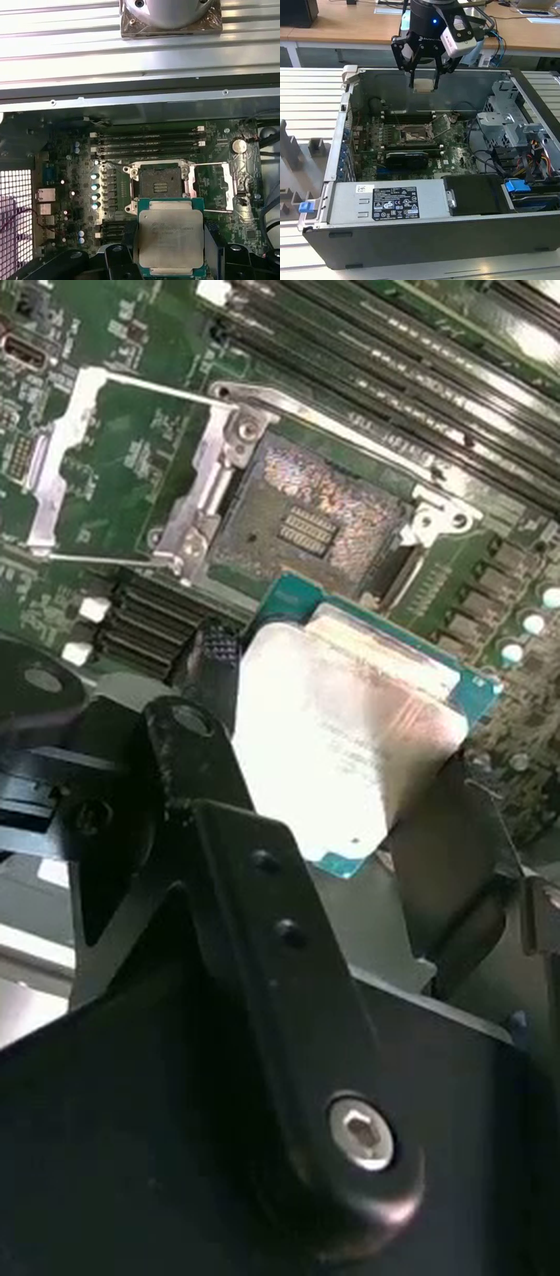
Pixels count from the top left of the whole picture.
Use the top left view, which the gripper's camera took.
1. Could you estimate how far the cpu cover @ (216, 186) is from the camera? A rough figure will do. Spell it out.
Thirty-two centimetres.
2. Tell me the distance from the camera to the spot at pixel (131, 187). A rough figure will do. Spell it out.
Thirty-two centimetres.
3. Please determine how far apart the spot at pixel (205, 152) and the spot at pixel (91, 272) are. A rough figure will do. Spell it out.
Twenty-five centimetres.
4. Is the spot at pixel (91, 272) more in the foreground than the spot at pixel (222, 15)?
Yes.
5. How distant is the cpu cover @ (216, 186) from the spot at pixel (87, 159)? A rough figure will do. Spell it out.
Nineteen centimetres.
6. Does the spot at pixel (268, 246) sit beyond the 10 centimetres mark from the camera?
Yes.
